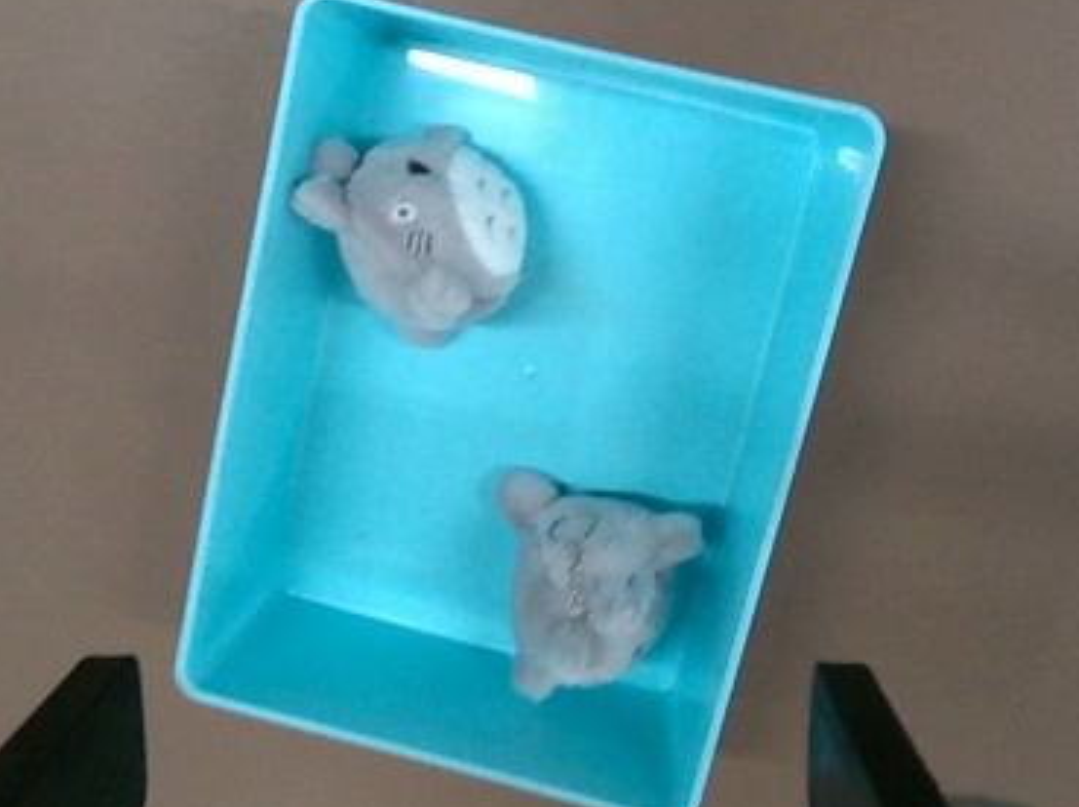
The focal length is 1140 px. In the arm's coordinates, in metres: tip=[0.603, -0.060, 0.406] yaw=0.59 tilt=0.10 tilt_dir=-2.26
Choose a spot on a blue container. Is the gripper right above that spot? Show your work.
Blue container: at (650, 361)
Where the gripper would land: (609, 326)
Error right in the picture: about 0.020 m
Error up in the picture: about -0.018 m
Picture right, in the arm's axes = (cos(yaw), sin(yaw)) = (cos(0.59), sin(0.59)) = (0.831, 0.556)
Picture up, in the arm's axes = (-sin(yaw), cos(yaw)) = (-0.556, 0.831)
Move = error right * picture right + error up * picture up = 0.020 * (0.831, 0.556) + (-0.018) * (-0.556, 0.831) = (0.027, -0.004) m
New position = tip + move = (0.603, -0.060) + (0.027, -0.004) = (0.630, -0.064) m
Length of the move = sqrt(0.027^2 + (-0.004)^2) = 0.027 m
Lined up (within 0.02 m)? 0.027 >= 0.02, so no
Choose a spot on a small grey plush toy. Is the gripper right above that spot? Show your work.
Small grey plush toy: at (425, 214)
Where the gripper would land: (609, 326)
Error right in the picture: about -0.075 m
Error up in the picture: about 0.060 m
Picture right, in the arm's axes = (cos(yaw), sin(yaw)) = (cos(0.59), sin(0.59)) = (0.831, 0.556)
Picture up, in the arm's axes = (-sin(yaw), cos(yaw)) = (-0.556, 0.831)
Move = error right * picture right + error up * picture up = -0.075 * (0.831, 0.556) + 0.060 * (-0.556, 0.831) = (-0.096, 0.008) m
New position = tip + move = (0.603, -0.060) + (-0.096, 0.008) = (0.507, -0.052) m
Length of the move = sqrt((-0.096)^2 + 0.008^2) = 0.096 m
Lined up (within 0.02 m)? 0.096 >= 0.02, so no
